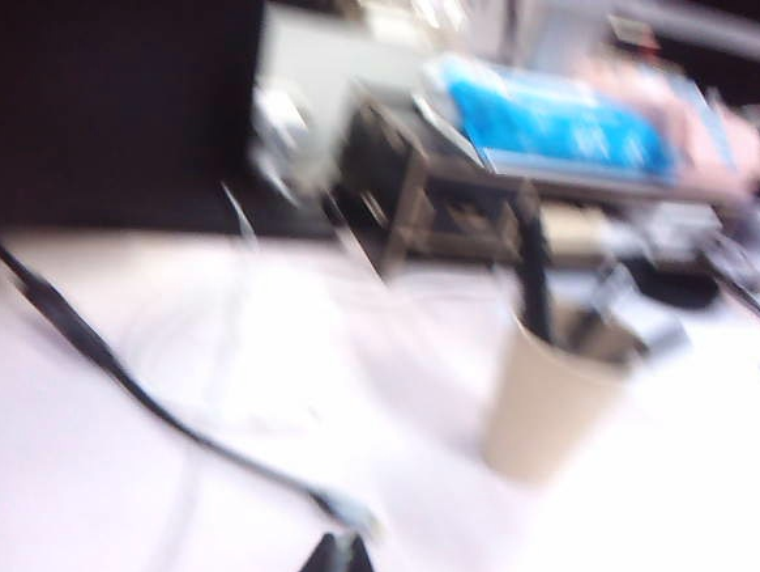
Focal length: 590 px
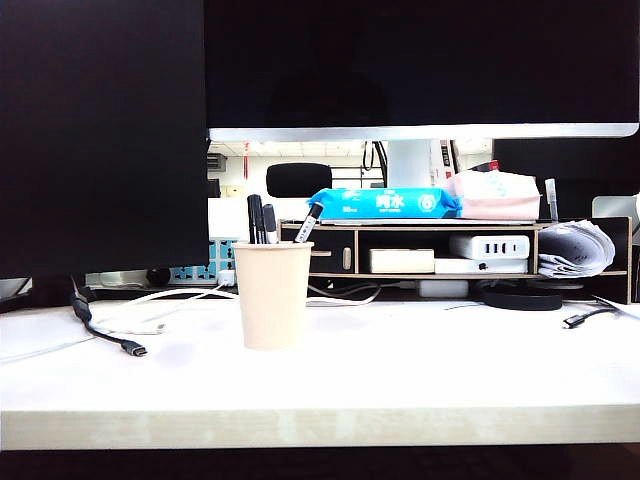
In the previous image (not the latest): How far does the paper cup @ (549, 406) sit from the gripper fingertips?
0.217 m
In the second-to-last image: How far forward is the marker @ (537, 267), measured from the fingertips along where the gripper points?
0.219 m
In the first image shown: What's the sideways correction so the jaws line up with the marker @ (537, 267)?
right 0.077 m
